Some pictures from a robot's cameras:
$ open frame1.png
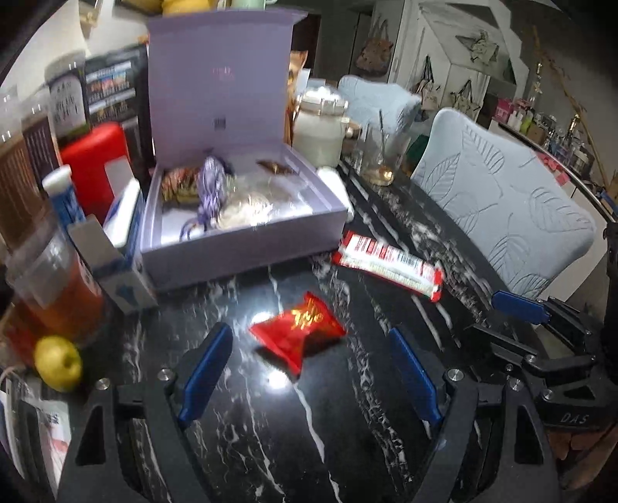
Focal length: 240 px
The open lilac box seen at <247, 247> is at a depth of 0.231 meters.
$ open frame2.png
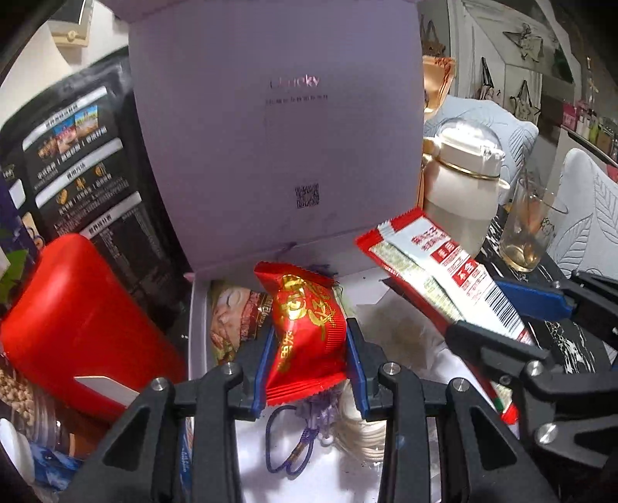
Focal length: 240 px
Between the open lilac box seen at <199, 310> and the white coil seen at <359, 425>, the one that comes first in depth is the white coil.
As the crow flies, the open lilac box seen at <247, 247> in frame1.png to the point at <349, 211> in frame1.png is 0.161 meters.
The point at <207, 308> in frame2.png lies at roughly 0.189 meters from the camera.
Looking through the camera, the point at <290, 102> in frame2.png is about 0.135 meters away.
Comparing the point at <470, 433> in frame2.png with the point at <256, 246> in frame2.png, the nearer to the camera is the point at <470, 433> in frame2.png.
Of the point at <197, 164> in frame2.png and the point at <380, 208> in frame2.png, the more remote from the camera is the point at <380, 208> in frame2.png.
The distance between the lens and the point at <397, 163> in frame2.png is 0.183 meters.
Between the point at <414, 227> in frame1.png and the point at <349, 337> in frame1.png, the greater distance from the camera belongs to the point at <414, 227> in frame1.png.
